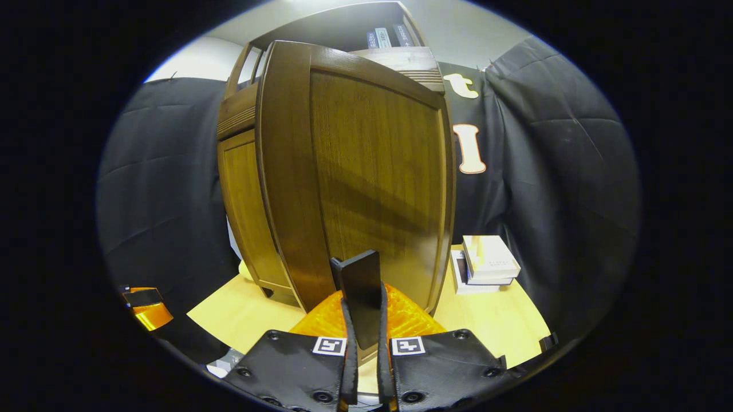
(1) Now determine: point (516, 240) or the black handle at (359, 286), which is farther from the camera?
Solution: point (516, 240)
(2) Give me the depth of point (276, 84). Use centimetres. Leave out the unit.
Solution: 9.2
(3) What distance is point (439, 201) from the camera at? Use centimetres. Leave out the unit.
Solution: 29.4
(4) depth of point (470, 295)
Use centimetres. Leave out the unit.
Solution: 50.2
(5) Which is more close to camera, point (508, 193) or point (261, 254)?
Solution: point (261, 254)
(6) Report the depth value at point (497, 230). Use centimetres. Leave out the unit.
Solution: 95.0
